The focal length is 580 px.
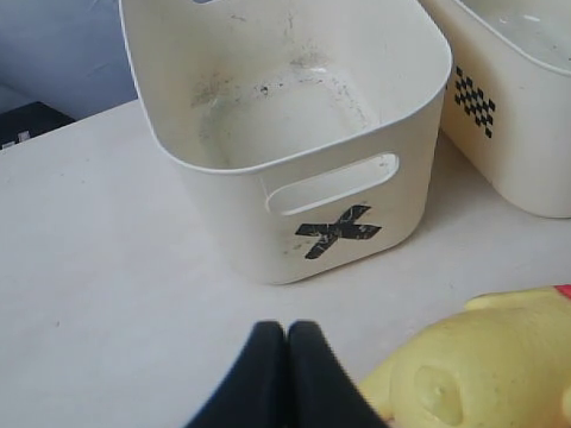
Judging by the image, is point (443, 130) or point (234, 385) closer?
point (234, 385)

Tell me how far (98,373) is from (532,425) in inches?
10.64

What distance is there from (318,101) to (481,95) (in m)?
0.173

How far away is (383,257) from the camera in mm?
423

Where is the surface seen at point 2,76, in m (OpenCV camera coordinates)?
(-0.358, -0.174, 0.745)

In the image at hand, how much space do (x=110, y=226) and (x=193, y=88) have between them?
0.142m

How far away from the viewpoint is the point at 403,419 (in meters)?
0.315

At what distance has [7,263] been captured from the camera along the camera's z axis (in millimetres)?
468

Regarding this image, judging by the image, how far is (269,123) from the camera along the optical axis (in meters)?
0.521

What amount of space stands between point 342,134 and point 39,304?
0.902 feet

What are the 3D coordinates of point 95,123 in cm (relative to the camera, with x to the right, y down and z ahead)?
(-17.9, -8.6, 55.4)

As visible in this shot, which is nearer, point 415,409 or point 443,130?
point 415,409

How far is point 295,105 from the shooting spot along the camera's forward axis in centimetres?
53.1

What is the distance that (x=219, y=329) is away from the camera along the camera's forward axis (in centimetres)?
40.7

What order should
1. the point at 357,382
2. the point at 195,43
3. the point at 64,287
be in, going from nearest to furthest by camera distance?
1. the point at 357,382
2. the point at 64,287
3. the point at 195,43

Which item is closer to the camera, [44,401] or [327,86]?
[44,401]

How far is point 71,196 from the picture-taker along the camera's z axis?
50.2 centimetres

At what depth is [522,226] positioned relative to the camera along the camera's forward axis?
0.423 m

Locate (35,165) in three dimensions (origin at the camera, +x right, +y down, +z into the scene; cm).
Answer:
(-22.6, -4.4, 53.0)

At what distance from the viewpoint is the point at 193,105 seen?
0.523 metres

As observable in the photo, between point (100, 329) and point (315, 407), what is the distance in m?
0.367

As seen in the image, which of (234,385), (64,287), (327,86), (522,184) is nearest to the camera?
(234,385)

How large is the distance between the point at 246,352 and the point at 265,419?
0.067ft
